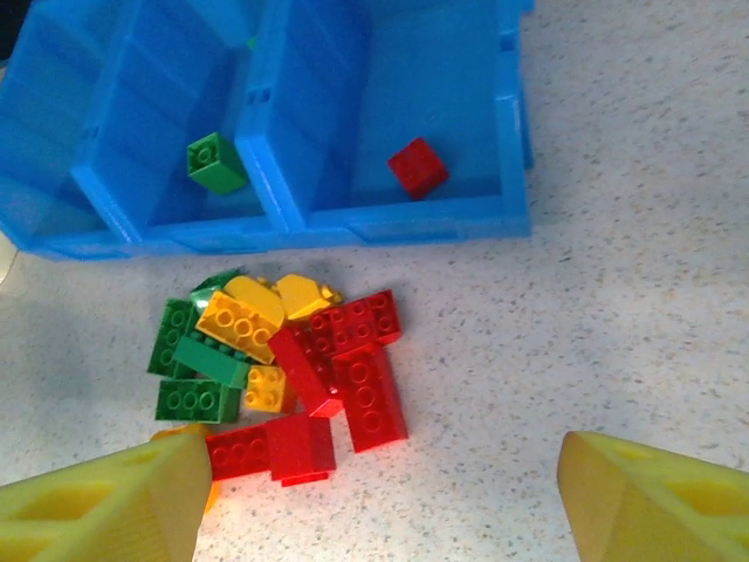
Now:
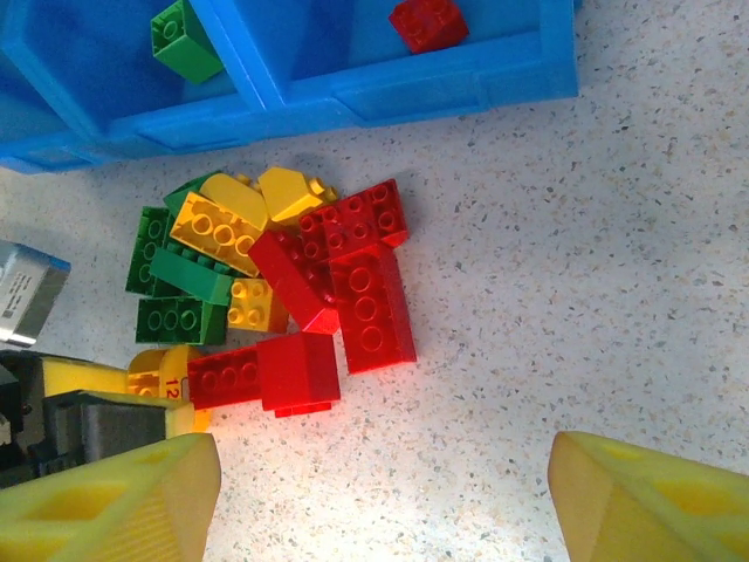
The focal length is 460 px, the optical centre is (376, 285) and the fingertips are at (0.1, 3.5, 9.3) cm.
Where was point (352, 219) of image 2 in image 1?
[356, 320]
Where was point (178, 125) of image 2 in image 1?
[210, 236]
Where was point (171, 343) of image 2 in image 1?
[189, 421]
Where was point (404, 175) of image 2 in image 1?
[397, 283]
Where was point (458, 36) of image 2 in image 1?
[440, 179]
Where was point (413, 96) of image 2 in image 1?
[408, 227]
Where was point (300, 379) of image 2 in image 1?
[304, 453]
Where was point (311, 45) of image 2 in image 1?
[326, 180]
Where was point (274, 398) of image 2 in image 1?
[280, 469]
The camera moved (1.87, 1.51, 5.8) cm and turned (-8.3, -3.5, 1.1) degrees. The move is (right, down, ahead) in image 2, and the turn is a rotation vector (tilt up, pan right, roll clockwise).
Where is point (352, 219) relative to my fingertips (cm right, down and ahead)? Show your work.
Match in image 1: (356, 320)
Lens distortion: small
Without the rotation = (356, 320) rotated by (8.3, 3.5, -1.1) degrees = (384, 253)
Shift in y = 253 - 219 = 34 px
Pixels from centre = 253 - 285 = -32 px
Depth = (focal length * move down - pixels from centre * move ahead) / shift = (460 * 1.51 - (-32) * 5.8) / 34 = (694.6 - (-185.6)) / 34 = 880.2 / 34 = 25.9 cm
Right of the camera = (x - centre x) * depth / focal length = (352 - 376) * 25.9 / 460 = -1.4 cm
Down from the camera = (y - centre y) * depth / focal length = (219 - 285) * 25.9 / 460 = -3.7 cm
From the fingertips = (right, down, depth) - fingertips = (-1.4, -3.7, 25.9) - (0.1, 3.5, 9.3) = (-1.5, -7.2, 16.6) cm
If I closed now, would that point be between the fingertips? no
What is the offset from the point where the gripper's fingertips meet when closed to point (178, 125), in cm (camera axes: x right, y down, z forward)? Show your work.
Match in image 1: (210, 236)
Lens distortion: small
Without the rotation = (210, 236) rotated by (8.3, 3.5, -1.1) degrees = (236, 172)
Shift in x = 236 - 178 = 58 px
Pixels from centre = 236 - 376 = -140 px
Depth = (focal length * move right - pixels from centre * move ahead) / shift = (460 * 1.87 - (-140) * 5.8) / 58 = (860.2 - (-812)) / 58 = 1672.2 / 58 = 28.8 cm
Right of the camera = (x - centre x) * depth / focal length = (178 - 376) * 28.8 / 460 = -12.4 cm
Down from the camera = (y - centre y) * depth / focal length = (125 - 285) * 28.8 / 460 = -10.0 cm
From the fingertips = (right, down, depth) - fingertips = (-12.4, -10.0, 28.8) - (0.1, 3.5, 9.3) = (-12.5, -13.5, 19.5) cm
If I closed now, would that point be between the fingertips? no
